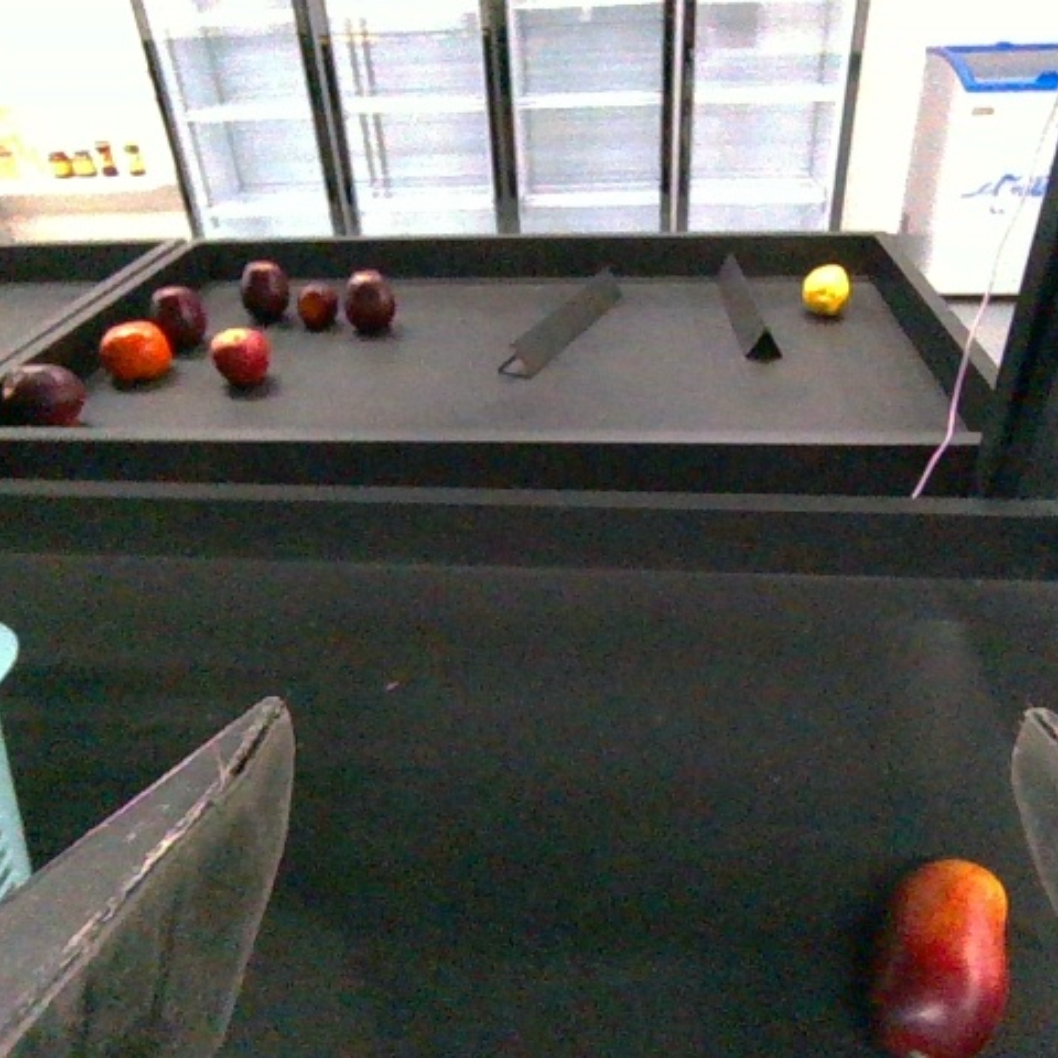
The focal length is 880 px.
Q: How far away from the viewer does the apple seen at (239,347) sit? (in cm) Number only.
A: 114.4
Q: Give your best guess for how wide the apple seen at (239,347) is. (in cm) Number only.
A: 7.3
